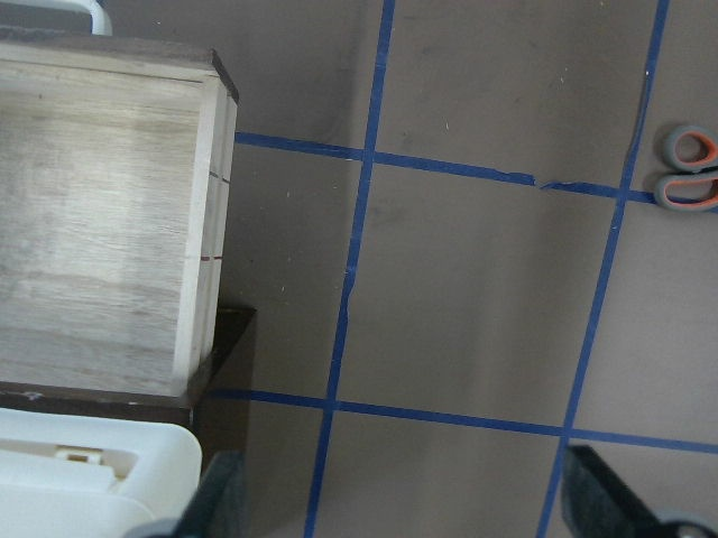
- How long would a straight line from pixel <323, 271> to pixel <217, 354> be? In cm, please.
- 15.0 centimeters
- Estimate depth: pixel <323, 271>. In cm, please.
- 48.2 centimeters
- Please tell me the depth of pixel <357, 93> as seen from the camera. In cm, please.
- 45.5 centimeters
